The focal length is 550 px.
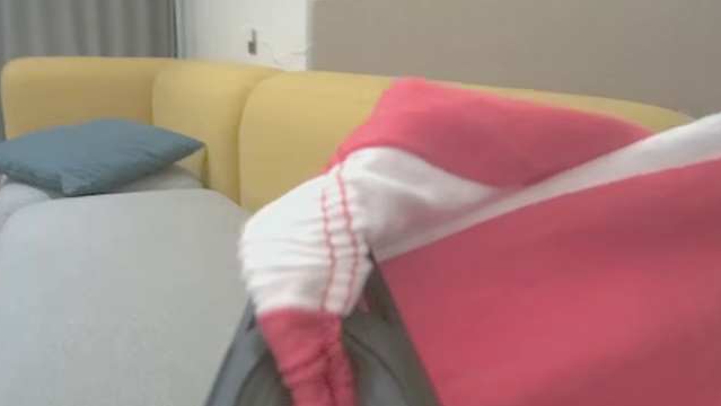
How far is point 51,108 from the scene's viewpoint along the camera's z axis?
2.375 metres

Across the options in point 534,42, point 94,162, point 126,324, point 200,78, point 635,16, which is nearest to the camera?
point 126,324

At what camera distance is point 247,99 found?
148.1 cm

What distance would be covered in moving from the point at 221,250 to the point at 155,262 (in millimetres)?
130

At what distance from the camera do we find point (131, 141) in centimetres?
155.0

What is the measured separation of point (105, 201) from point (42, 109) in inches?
55.01

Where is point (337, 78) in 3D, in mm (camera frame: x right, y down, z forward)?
(-50, -273, 1201)

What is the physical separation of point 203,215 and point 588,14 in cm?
85.7

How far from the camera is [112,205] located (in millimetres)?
1267

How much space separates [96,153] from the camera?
1.455 meters

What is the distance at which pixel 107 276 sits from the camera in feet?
2.819

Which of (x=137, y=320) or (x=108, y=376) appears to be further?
(x=137, y=320)

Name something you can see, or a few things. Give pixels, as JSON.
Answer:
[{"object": "red white-trimmed fabric shorts", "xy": [667, 306]}]

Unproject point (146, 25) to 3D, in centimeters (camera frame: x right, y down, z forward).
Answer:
(-132.7, -110.4, 329.9)

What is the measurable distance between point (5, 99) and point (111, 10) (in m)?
1.105

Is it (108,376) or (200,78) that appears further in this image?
(200,78)

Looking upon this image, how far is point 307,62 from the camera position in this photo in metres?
1.805

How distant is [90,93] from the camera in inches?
95.53
